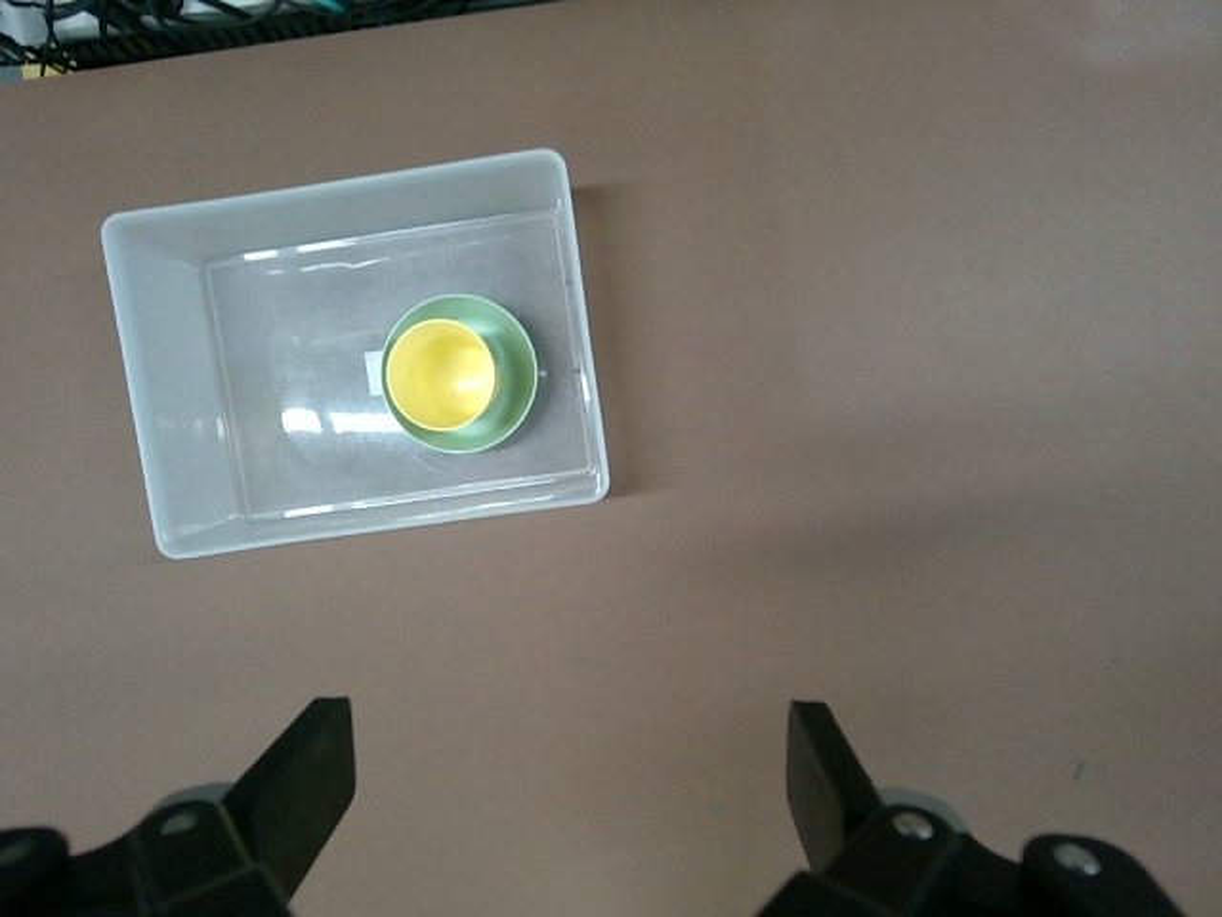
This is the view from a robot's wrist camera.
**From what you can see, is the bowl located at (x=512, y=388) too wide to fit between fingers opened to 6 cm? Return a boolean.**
True

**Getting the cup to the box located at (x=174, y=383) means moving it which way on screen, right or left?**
Left

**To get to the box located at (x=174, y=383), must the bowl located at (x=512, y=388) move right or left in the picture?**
Left

